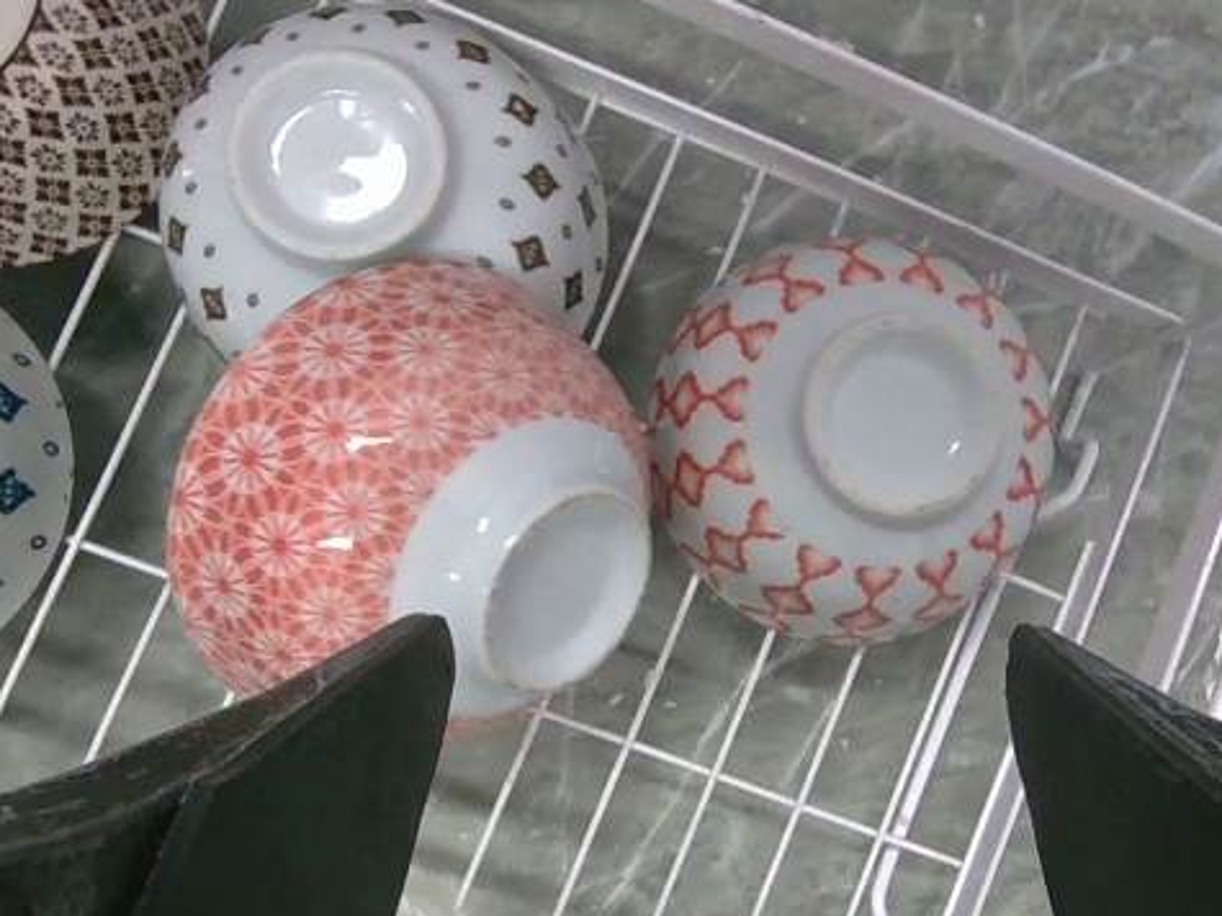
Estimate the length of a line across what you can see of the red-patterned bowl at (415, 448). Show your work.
Physical size ~ 9.3 cm
Edges: (183, 455), (646, 519)
Apparent size = sqrt((646 - 183)**2 + (519 - 455)**2) = 467 px
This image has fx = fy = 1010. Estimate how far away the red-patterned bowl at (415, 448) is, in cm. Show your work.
Depth = focal length * physical size / apparent size = 1010 * 9.3 / 467 = 20.1 cm
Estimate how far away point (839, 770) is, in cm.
33.4
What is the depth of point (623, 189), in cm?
33.3
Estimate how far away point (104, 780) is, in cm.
8.6
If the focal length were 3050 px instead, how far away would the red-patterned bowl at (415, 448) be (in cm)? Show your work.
Depth = focal length * physical size / apparent size = 3050 * 9.3 / 467 = 60.7 cm
